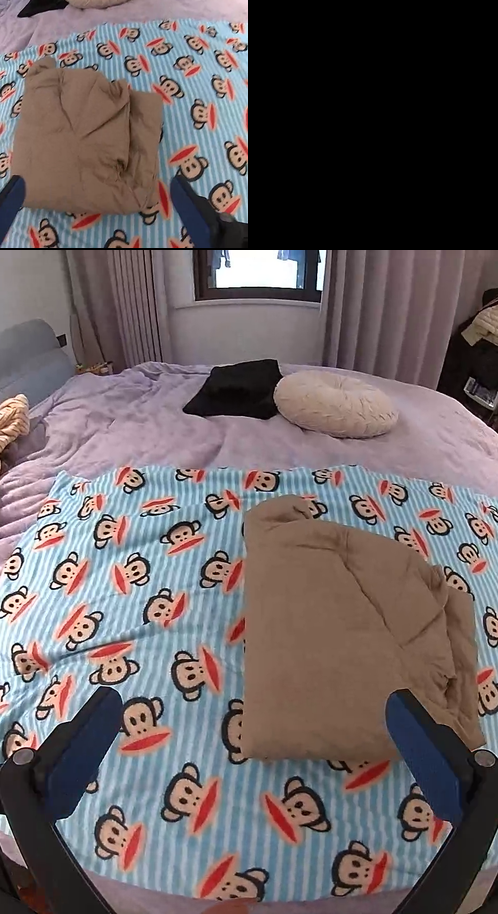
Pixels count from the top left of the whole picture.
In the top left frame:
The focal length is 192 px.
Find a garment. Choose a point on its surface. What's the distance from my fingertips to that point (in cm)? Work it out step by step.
Where the fingertips would meet: at (98, 178), depth ≈ 12.9 cm
Garment: at (83, 137), depth ≈ 32.6 cm
Ahead = object depth − fingertip depth = 32.6 − 12.9 = 19.7 cm
Right of the fingertips ≈ -2.3 cm
Down from the fingertips ≈ -1.6 cm
Distance = √(ahead² + right² + down²) = √(19.7² + (-2.3)² + (-1.6)²) = 19.9 cm
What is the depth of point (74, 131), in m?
0.335
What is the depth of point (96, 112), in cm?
33.9
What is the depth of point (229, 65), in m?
0.458
